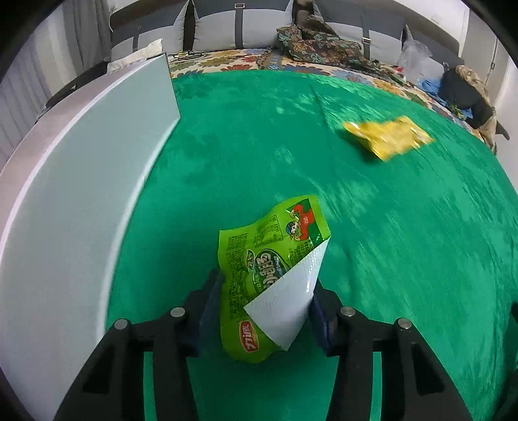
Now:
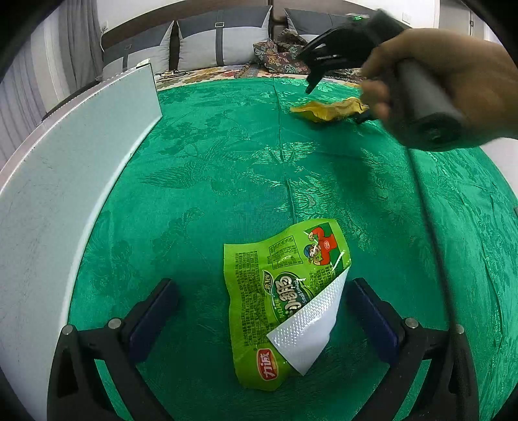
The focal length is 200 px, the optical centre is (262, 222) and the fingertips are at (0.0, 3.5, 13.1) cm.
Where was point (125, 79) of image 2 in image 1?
[138, 74]
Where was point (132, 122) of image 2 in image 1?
[150, 124]
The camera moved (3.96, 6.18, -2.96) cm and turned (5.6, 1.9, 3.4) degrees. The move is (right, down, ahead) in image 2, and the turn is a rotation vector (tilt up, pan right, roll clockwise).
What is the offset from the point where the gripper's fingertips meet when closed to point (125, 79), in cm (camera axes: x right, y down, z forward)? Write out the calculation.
Match in image 1: (138, 74)
Lens distortion: too large to triangulate
Depth by eye ~ 14.7 cm
Right of the camera ~ -16.1 cm
Down from the camera ~ -16.8 cm
From the fingertips = (right, down, depth) - fingertips = (-16.1, -16.8, 14.7) - (0.0, 3.5, 13.1) = (-16.1, -20.3, 1.6) cm
If I closed now, would that point be between the fingertips? no
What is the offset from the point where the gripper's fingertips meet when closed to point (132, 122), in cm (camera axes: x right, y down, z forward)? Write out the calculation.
Match in image 1: (150, 124)
Lens distortion: too large to triangulate
Depth by eye ~ 18.8 cm
Right of the camera ~ -16.3 cm
Down from the camera ~ -12.5 cm
From the fingertips = (right, down, depth) - fingertips = (-16.3, -12.5, 18.8) - (0.0, 3.5, 13.1) = (-16.3, -16.0, 5.7) cm
If I closed now, would that point be between the fingertips? no
